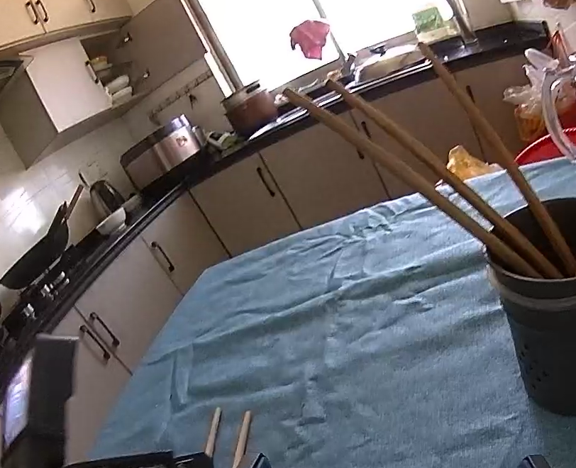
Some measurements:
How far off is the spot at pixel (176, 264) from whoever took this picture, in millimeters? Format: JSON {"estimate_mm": 1577}
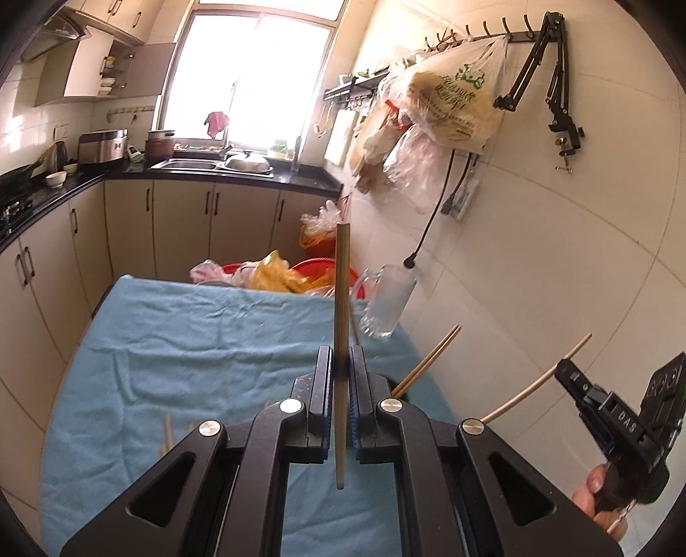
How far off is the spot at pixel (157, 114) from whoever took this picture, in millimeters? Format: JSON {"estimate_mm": 1237}
